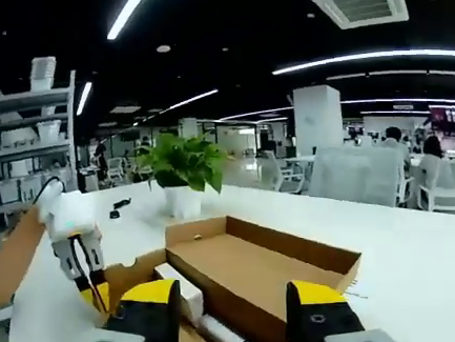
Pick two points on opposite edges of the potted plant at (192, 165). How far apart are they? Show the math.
Physical span ≈ 25.5 cm
Endpoints: (161, 186), (218, 148)
Span in the image = √((218 − 161)² + (186 − 148)²) = 69 px
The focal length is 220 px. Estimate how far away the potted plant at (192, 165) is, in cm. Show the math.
Depth = focal length × physical span ÷ span in the image = 220 × 25.5 ÷ 69 = 81.3 cm
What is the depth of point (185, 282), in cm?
31.4
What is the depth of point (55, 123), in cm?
193.3
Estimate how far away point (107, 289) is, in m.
0.280
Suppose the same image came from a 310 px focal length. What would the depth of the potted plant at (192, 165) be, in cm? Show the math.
Depth = focal length × physical span ÷ span in the image = 310 × 25.5 ÷ 69 = 114.6 cm
